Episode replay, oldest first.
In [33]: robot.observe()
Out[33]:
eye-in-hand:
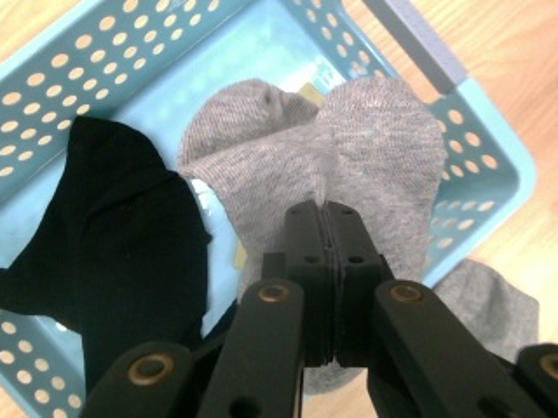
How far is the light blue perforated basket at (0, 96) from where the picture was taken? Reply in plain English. About 18 cm.
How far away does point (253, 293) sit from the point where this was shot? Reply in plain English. Roughly 7 cm.
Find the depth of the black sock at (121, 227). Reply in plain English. Maybe 24 cm.
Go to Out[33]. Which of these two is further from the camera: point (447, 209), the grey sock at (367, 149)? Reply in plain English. Point (447, 209), by depth.
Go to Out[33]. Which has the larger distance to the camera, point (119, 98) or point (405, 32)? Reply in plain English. The farther one is point (119, 98).
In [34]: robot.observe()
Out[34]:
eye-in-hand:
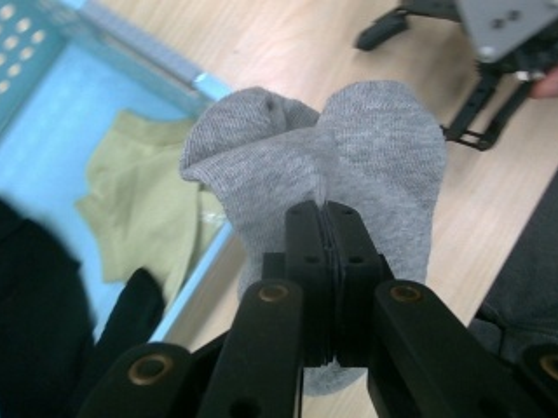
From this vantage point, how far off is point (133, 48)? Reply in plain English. Maybe 23 cm.
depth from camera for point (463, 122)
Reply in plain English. 26 cm or so.
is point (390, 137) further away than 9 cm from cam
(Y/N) Y
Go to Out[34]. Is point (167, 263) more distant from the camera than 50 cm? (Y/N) N
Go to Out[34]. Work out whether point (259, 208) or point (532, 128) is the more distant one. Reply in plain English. Point (532, 128) sits farther back.
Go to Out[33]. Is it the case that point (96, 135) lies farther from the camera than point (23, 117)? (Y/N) Y
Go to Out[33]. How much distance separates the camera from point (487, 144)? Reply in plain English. 19 cm from the camera.
